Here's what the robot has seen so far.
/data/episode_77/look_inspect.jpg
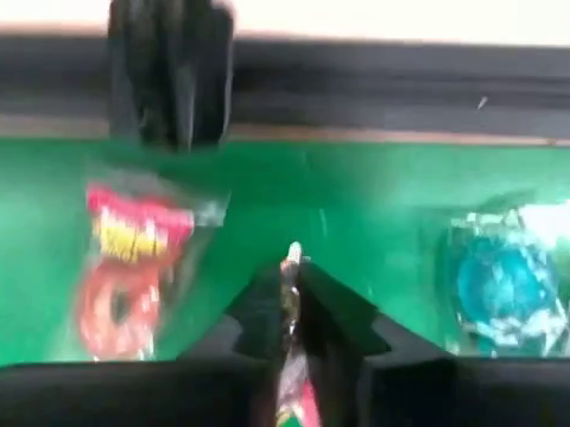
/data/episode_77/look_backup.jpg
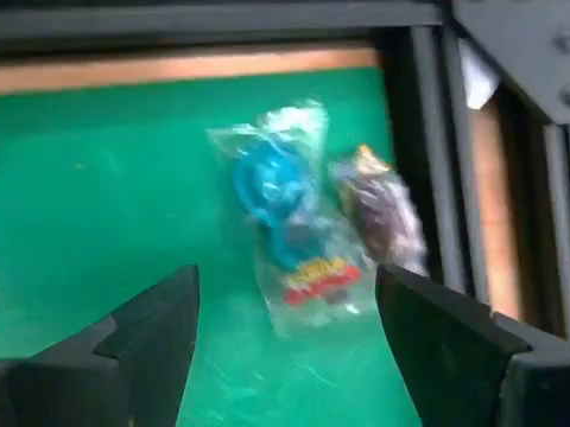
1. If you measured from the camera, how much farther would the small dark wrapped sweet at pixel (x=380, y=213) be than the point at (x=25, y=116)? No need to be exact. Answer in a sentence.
The small dark wrapped sweet at pixel (x=380, y=213) sits 29 mm further back.
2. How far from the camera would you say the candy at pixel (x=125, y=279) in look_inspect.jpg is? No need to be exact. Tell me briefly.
104 mm, roughly.
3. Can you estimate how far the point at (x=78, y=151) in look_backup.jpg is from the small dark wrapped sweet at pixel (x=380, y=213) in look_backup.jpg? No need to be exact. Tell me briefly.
Looks like 101 mm.
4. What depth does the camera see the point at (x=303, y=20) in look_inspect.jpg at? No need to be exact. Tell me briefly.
Around 92 mm.
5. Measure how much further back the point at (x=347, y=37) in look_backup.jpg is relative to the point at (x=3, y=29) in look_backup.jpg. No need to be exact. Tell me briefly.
Roughly 49 mm farther from the camera.
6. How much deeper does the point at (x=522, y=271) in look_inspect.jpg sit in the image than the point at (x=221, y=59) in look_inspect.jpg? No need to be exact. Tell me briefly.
Something like 39 mm.
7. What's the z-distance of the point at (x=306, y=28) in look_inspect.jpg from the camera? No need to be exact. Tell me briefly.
I'd estimate 93 mm.
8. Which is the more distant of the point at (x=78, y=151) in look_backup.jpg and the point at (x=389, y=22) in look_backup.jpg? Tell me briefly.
The point at (x=389, y=22) in look_backup.jpg, I'd say.
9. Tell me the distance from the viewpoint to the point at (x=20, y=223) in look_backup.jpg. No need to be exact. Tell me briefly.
Somewhere near 108 mm.
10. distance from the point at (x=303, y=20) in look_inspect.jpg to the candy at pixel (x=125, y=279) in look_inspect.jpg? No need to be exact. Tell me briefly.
Best guess: 81 mm.
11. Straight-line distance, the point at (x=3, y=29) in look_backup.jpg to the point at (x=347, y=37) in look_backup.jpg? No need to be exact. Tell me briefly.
My estimate is 105 mm.
